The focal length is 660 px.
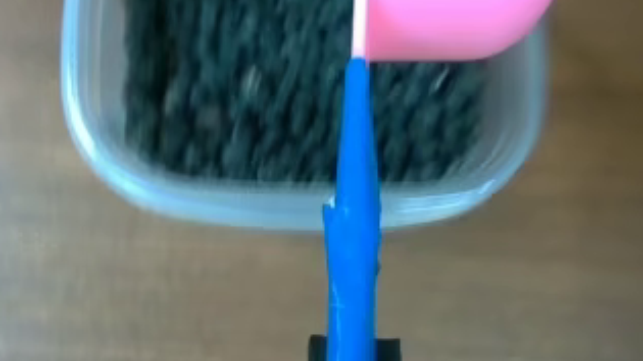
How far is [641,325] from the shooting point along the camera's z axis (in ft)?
0.97

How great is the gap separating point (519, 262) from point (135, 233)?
0.17 m

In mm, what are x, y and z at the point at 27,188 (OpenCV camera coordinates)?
(-121, 4, 279)

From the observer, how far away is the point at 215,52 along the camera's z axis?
0.831ft

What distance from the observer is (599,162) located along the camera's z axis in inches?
11.99

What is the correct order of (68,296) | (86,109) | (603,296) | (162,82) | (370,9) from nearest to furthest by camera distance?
(370,9)
(86,109)
(162,82)
(68,296)
(603,296)

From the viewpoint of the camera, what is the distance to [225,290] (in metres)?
0.28

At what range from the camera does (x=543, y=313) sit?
0.957ft

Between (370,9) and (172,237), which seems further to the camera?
(172,237)

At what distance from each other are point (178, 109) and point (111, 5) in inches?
1.66

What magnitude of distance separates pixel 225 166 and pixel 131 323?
82 millimetres

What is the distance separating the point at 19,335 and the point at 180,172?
101 mm

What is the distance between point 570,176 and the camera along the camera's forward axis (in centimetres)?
30.2

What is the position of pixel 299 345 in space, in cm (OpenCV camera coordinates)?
(-0.9, 7.0, 28.0)

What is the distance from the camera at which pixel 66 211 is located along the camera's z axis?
0.914 feet

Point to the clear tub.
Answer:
(101, 141)

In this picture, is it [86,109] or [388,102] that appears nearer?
[86,109]

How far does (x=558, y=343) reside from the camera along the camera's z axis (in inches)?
11.43
